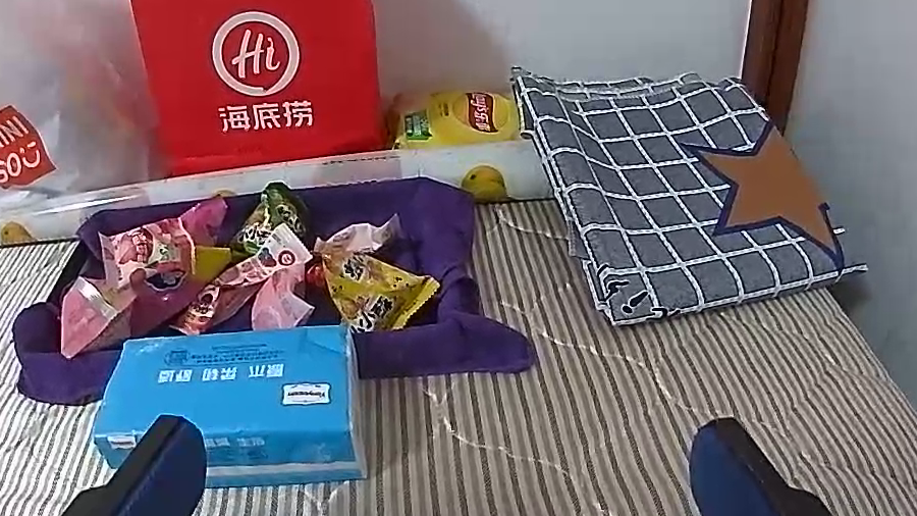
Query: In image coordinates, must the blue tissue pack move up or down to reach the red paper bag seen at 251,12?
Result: Up
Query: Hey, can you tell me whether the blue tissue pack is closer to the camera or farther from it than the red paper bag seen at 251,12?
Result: Closer
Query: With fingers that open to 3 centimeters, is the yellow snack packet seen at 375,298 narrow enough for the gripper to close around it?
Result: Nope
